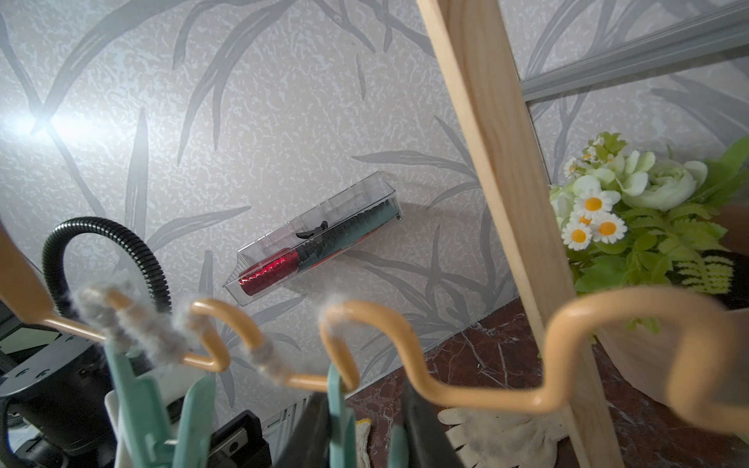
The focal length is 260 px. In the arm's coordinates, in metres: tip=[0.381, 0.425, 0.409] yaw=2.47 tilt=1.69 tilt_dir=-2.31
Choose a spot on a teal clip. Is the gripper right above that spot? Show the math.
Teal clip: pixel (338, 405)
Where the gripper would land: (367, 385)
Gap right in the image ≈ -0.004 m
Gap up in the image ≈ -0.013 m
Image right, in the arm's axes = (cos(yaw), sin(yaw)) = (cos(2.47), sin(2.47)) = (-0.783, 0.622)
Image up, in the arm's axes = (-sin(yaw), cos(yaw)) = (-0.622, -0.783)
Move = gap right * image right + gap up * image up = -0.004 * (-0.783, 0.622) + (-0.013) * (-0.622, -0.783) = (0.011, 0.008) m
Goal = tip + move = (0.381, 0.425) + (0.011, 0.008) = (0.392, 0.433) m
Distance to move = sqrt(0.011^2 + 0.008^2) = 0.014 m
Lined up (within 0.02 m)? 0.014 < 0.02, so yes
